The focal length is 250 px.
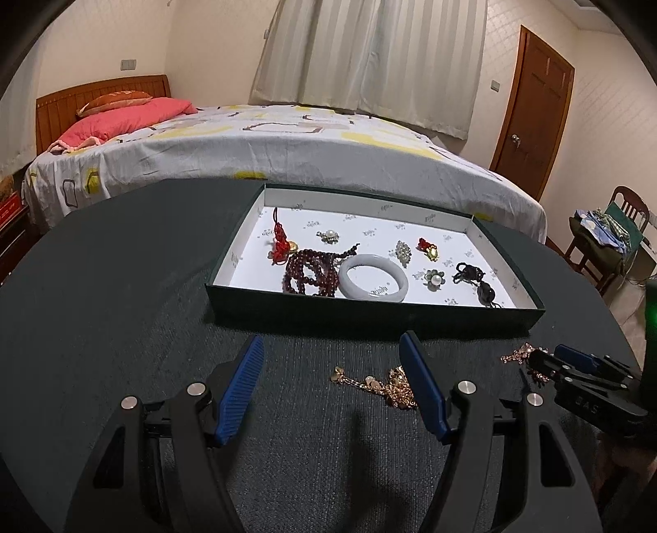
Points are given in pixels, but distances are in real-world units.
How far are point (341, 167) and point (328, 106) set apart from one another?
1.39 metres

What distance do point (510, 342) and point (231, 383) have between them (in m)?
0.25

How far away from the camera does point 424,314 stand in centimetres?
18.5

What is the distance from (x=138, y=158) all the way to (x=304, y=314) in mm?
658

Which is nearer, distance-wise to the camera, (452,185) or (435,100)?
(452,185)

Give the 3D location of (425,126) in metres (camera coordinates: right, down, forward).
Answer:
(0.699, -1.111, 1.549)

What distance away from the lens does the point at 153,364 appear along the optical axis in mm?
143

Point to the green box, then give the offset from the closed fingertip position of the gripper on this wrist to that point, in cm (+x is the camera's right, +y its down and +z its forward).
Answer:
(369, 315), offset (2.8, -0.5, 5.1)

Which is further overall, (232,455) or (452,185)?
(452,185)

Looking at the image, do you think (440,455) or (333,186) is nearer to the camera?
(440,455)

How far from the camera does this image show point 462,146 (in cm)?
168.1

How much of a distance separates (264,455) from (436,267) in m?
0.26

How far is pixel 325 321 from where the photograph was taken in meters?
0.18

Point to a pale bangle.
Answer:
(373,279)

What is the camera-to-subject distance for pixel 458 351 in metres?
0.19

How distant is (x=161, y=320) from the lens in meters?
0.17

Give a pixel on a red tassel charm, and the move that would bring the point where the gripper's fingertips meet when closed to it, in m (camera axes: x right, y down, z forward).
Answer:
(280, 242), offset (-0.053, -0.069, 0.126)

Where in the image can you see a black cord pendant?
(476, 281)

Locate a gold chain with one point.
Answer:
(378, 383)

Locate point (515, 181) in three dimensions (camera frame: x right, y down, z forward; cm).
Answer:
(172.1, -88.2, 177.0)

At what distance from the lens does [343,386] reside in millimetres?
160

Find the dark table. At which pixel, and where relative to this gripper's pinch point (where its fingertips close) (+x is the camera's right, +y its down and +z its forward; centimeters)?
[122,287], offset (-21.2, -2.2, 6.0)

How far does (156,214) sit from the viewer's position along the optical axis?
314 millimetres
